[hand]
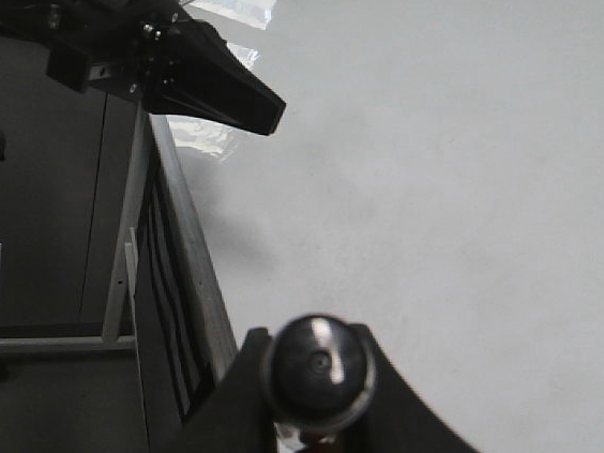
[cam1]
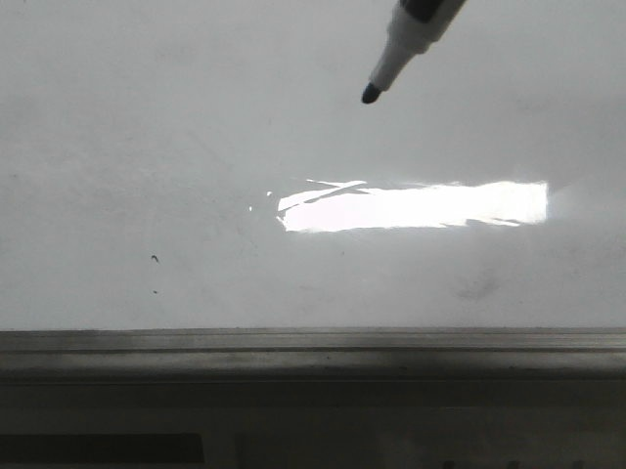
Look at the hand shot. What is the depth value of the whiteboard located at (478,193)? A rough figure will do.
362 millimetres
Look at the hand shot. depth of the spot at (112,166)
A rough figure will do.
1047 millimetres
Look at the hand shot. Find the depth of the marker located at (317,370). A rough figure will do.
77 millimetres
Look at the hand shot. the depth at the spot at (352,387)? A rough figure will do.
78 millimetres
